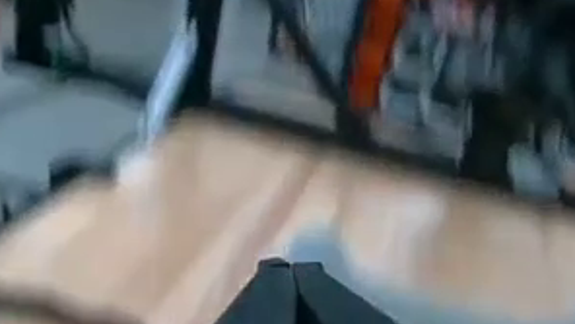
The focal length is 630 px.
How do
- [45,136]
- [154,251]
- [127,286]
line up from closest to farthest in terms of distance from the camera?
[127,286]
[154,251]
[45,136]

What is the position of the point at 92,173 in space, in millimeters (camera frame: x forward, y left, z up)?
(563, 180, -11)

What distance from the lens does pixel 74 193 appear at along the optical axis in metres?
0.525

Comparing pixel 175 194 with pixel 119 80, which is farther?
pixel 119 80

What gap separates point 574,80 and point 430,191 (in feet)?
0.713

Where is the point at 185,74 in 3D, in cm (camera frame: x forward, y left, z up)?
(73.3, 12.1, 10.2)

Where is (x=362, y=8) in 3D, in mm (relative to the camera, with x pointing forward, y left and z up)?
(2589, -294, 616)

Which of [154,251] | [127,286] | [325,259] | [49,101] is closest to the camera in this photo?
[325,259]

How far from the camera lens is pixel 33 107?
2.932 m

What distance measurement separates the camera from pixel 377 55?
8.474 feet

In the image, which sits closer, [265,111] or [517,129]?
[517,129]

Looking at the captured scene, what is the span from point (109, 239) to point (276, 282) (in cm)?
40.1

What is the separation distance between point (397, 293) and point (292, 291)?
0.307 meters

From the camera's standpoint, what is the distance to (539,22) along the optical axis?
1.746ft

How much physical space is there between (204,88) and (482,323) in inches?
19.11

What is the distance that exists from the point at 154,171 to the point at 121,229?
121 mm

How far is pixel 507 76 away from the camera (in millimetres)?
542

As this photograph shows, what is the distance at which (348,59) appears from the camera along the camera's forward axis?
8.795 ft

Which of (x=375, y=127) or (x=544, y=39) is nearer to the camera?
(x=544, y=39)

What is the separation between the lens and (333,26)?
2745 mm

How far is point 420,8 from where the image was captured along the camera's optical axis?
2.401m

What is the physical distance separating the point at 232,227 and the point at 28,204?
16.9cm

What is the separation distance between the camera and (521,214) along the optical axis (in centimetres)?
69.0
